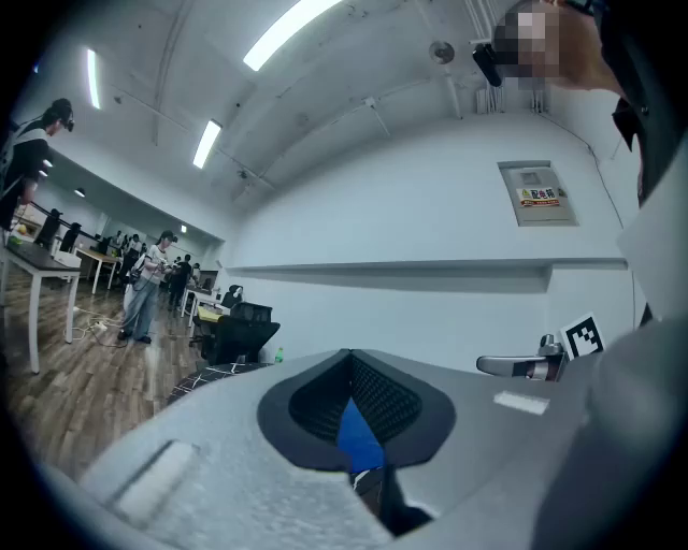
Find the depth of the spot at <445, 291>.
94.0 cm
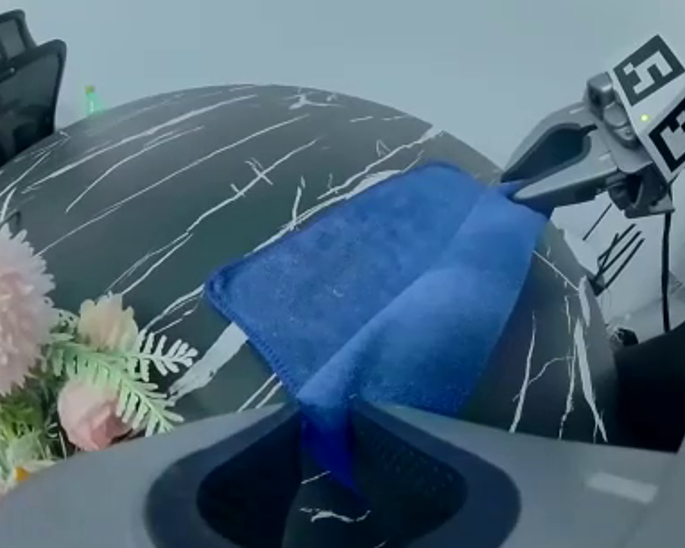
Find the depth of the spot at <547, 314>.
18.4 cm
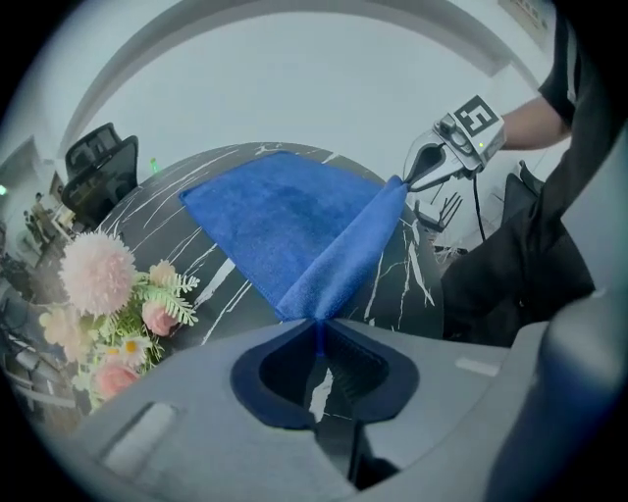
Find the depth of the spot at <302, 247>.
17.2 cm
